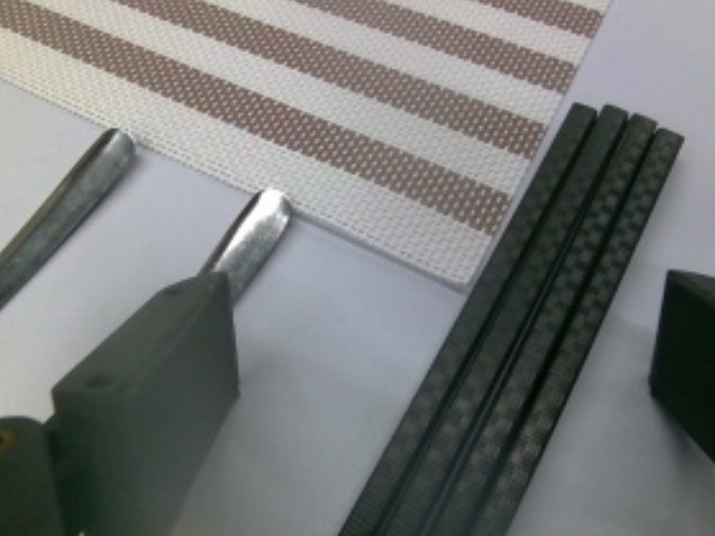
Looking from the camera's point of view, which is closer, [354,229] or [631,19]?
[354,229]

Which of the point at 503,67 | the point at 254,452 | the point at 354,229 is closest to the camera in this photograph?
the point at 254,452

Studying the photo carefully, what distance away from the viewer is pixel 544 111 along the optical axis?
13.0 cm

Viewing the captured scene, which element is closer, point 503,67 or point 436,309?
point 436,309

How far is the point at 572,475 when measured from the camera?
0.09 meters

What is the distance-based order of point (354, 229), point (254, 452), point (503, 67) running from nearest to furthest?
point (254, 452) < point (354, 229) < point (503, 67)

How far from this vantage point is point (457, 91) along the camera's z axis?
13.5 centimetres

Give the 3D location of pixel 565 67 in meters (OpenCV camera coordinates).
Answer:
(0.052, -0.050, 0.137)

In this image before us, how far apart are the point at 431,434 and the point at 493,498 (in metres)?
0.01

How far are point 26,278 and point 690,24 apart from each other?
0.17m

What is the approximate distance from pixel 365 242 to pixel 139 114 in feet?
0.22

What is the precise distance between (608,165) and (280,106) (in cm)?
7.7

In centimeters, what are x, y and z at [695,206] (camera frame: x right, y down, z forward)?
(7.3, -1.3, 11.5)

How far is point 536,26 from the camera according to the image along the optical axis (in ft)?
0.47

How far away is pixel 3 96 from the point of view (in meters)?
0.14

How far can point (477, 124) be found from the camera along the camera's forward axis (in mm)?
130

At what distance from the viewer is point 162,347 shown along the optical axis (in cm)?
6.8

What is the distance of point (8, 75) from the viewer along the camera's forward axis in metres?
0.15

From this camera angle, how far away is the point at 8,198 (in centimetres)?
12.9

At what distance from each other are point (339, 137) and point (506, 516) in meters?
0.09

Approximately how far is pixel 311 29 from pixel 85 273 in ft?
0.28

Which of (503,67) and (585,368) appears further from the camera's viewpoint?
(503,67)

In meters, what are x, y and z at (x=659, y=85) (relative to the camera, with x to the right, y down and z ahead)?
(0.075, -0.045, 0.132)
